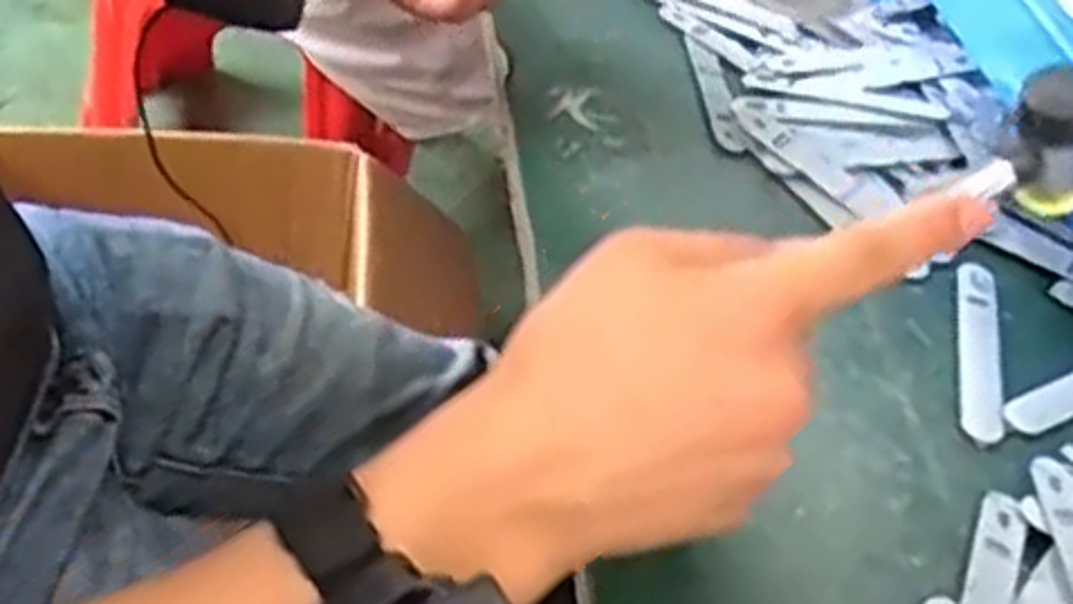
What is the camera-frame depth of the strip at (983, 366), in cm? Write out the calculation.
Edge pixels: (975, 263), (983, 447)
Real size parallel to the image plane ≈ 7.4 cm
Size in the image = √((983 − 975)² + (447 − 263)²) = 184 px
Focal length ≈ 1290 px
Distance from the camera = focal length × real size / size in the image = 1290 × 7.4 / 184 = 51.9 cm
